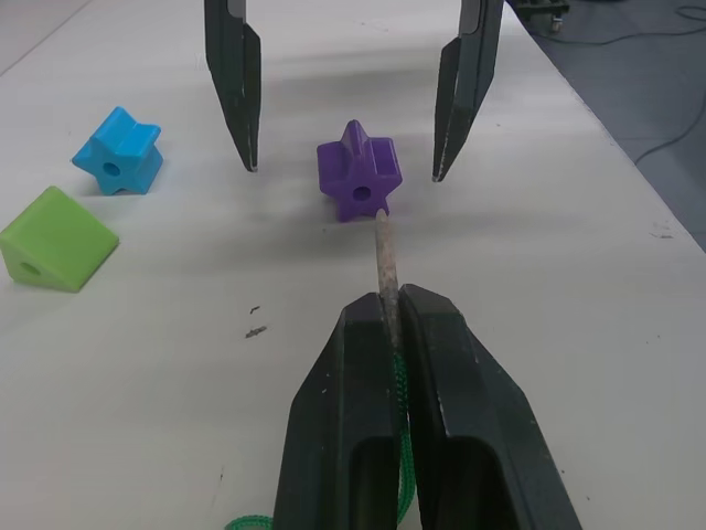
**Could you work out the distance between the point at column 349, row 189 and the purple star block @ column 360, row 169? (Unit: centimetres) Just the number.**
1

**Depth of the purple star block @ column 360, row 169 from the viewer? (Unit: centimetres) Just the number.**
16

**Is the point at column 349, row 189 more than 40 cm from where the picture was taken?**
no

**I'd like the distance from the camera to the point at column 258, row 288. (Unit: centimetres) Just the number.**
16

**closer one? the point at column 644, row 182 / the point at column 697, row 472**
point at column 697, row 472

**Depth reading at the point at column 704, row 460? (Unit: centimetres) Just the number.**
11

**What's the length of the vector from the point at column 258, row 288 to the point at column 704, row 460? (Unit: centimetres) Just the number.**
14

